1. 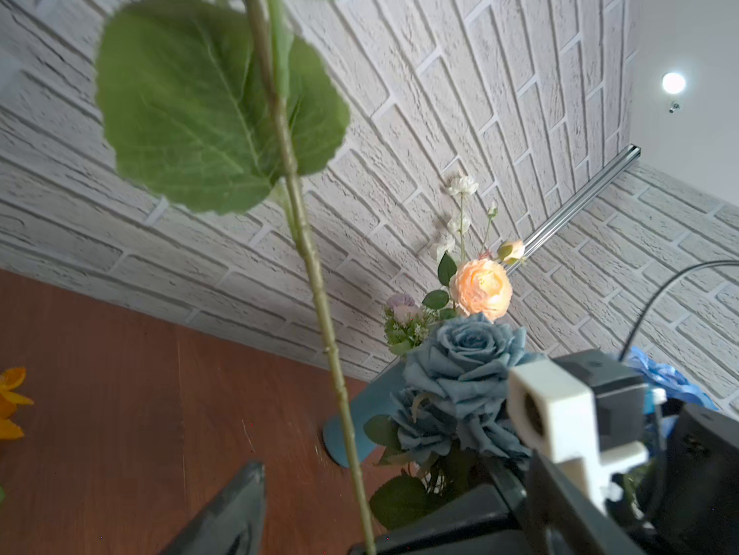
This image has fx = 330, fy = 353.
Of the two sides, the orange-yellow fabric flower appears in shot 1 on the right.
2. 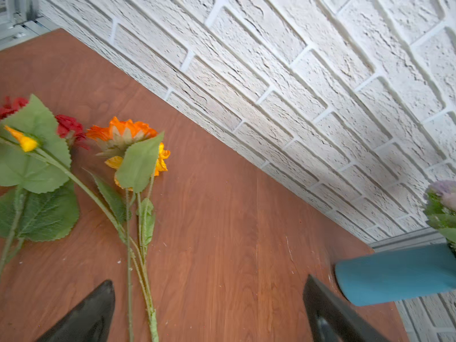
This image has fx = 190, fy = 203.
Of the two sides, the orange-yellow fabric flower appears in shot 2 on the left.
